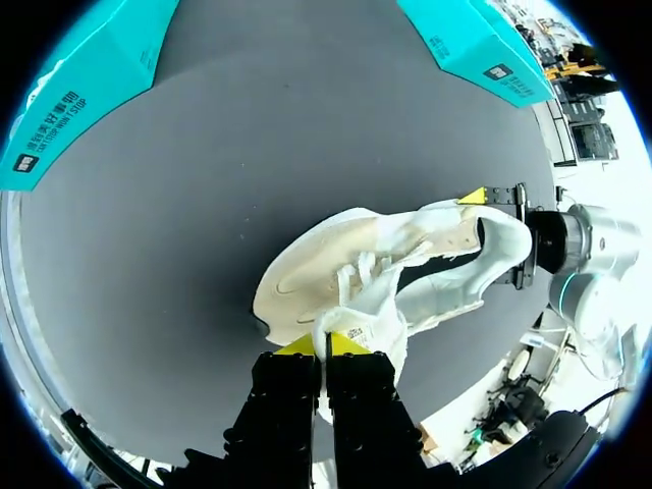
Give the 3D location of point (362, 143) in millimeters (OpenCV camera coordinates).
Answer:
(41, -116, 212)

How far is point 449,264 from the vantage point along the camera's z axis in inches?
9.47

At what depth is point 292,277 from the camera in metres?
0.170

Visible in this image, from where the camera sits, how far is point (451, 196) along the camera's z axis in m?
0.250

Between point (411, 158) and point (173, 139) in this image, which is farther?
point (411, 158)

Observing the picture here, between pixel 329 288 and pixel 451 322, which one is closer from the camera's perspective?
pixel 329 288

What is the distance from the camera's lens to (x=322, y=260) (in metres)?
0.171

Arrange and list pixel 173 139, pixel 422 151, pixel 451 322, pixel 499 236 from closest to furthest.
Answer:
pixel 173 139, pixel 499 236, pixel 422 151, pixel 451 322

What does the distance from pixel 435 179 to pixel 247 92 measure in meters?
0.248

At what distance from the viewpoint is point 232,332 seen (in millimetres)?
203

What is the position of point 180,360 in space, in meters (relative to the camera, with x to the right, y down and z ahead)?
(-0.172, 0.132, 0.191)

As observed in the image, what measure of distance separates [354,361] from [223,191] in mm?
182

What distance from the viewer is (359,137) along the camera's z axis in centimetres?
21.0

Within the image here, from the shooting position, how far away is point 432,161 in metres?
0.237

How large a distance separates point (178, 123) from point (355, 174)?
0.202 metres

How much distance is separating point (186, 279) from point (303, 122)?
20.0 cm

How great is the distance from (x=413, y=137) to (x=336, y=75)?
12.1 centimetres

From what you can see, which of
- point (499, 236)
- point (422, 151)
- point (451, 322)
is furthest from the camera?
point (451, 322)

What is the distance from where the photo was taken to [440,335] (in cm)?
27.5

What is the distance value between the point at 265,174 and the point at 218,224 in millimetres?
66

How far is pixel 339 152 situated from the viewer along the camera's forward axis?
8.17 inches

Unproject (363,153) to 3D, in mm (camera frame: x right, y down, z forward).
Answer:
(42, -104, 213)
